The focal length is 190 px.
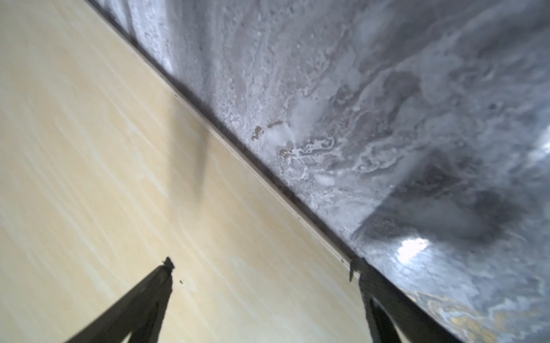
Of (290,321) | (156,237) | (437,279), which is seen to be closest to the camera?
(437,279)

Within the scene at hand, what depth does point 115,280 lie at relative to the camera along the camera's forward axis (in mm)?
169

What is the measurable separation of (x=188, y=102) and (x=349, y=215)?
5.17 inches

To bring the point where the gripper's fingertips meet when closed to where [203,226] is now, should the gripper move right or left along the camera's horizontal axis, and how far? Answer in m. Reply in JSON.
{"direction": "left", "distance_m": 0.047}

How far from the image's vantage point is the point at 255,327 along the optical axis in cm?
14.5

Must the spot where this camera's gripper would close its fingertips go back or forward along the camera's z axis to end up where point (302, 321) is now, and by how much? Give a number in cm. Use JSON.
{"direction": "forward", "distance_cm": 3.5}

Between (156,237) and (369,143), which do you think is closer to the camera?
(369,143)

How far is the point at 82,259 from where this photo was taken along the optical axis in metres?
0.174

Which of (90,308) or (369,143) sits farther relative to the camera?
(90,308)

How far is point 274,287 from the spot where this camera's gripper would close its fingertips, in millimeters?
50

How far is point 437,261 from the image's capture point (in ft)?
0.274

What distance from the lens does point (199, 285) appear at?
152 millimetres

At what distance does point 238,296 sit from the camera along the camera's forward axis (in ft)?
0.477

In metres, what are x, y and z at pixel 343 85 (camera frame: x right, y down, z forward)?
(0.031, -0.030, 0.075)

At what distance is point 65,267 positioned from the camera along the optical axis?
17.7cm

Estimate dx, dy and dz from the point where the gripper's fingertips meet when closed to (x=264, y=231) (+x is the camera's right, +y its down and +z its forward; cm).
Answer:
(-0.2, -1.1, 3.5)

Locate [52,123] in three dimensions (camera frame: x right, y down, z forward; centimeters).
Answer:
(-20.4, -3.9, 18.4)

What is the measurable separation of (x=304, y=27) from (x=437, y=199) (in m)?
0.080

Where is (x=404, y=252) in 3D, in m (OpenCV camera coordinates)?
(0.066, 0.037, 0.091)

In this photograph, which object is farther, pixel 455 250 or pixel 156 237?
pixel 156 237

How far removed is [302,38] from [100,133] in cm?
18.9

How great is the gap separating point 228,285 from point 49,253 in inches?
6.97

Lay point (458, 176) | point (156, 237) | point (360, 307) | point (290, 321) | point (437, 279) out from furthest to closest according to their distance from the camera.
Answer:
1. point (156, 237)
2. point (290, 321)
3. point (360, 307)
4. point (437, 279)
5. point (458, 176)

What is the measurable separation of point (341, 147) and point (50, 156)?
259 millimetres

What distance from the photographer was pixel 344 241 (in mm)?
111

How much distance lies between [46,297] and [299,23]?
0.953 ft

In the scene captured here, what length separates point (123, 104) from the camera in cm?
16.6
